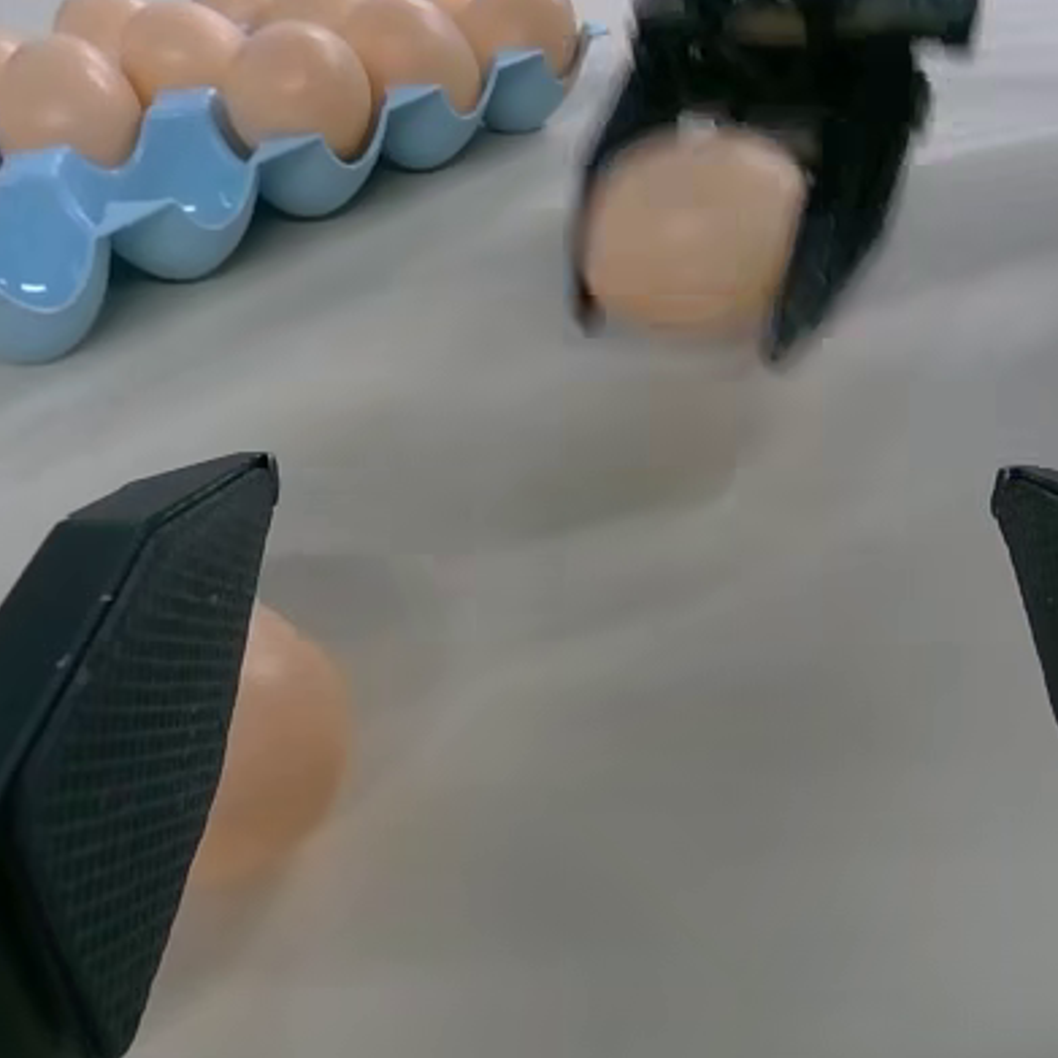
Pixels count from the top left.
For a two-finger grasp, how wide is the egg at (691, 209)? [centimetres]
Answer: Somewhere near 3.8 cm.
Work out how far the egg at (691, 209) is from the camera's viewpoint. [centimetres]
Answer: Roughly 19.6 cm.
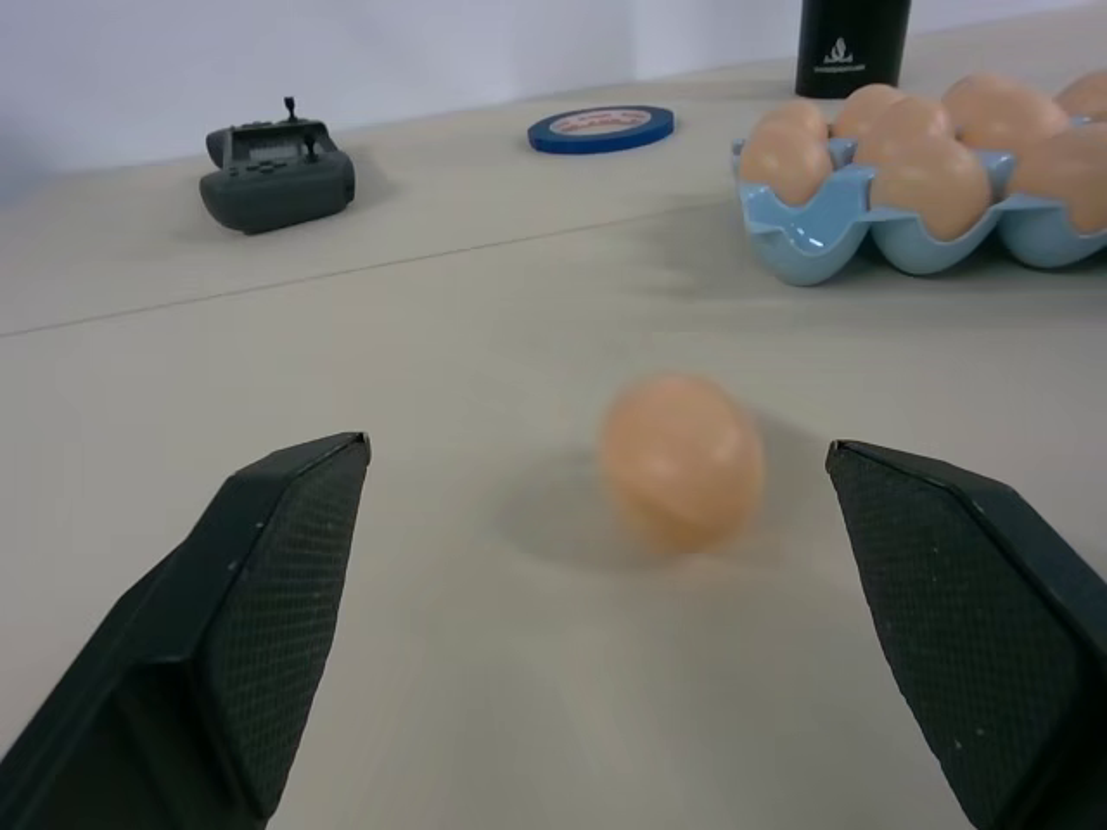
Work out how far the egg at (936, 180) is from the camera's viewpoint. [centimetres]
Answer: Roughly 23.9 cm.
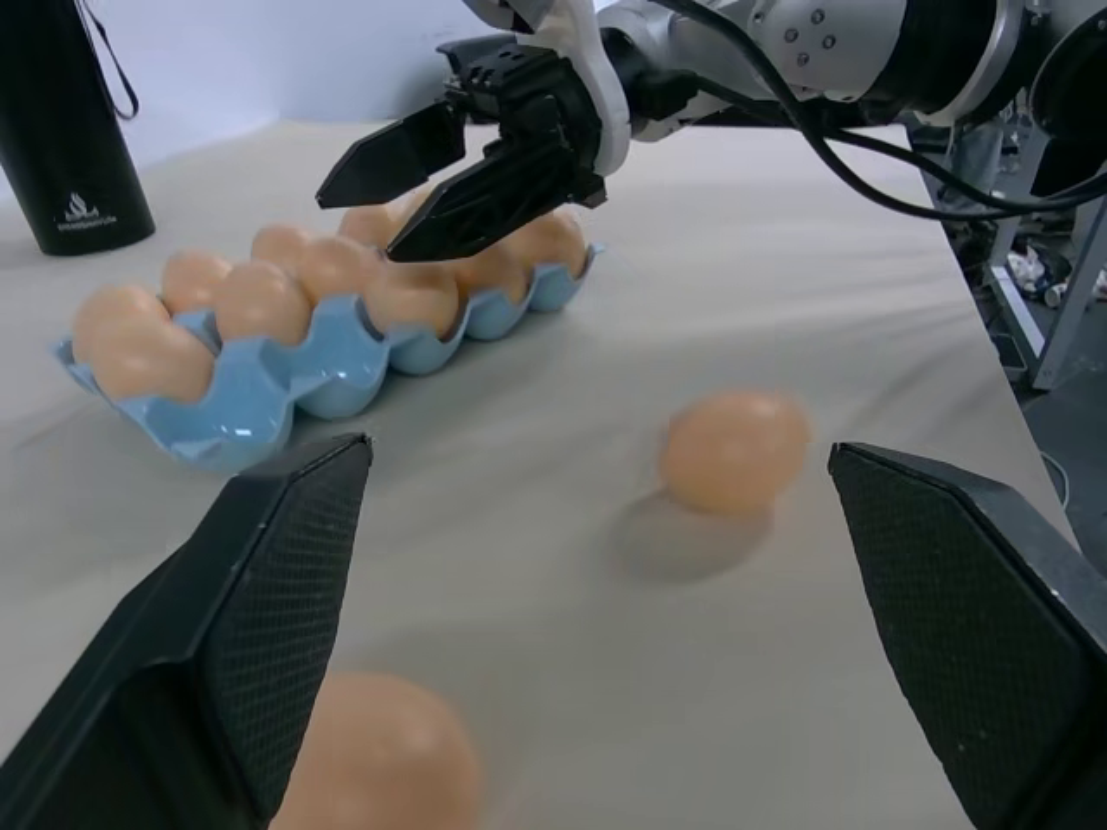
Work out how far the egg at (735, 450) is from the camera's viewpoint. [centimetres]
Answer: Roughly 20.1 cm.
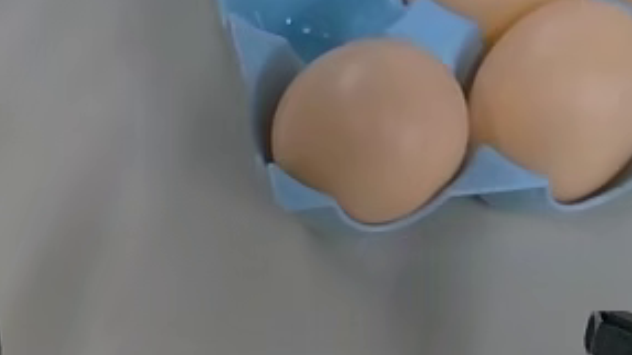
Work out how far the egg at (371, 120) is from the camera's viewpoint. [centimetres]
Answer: Roughly 19.0 cm.
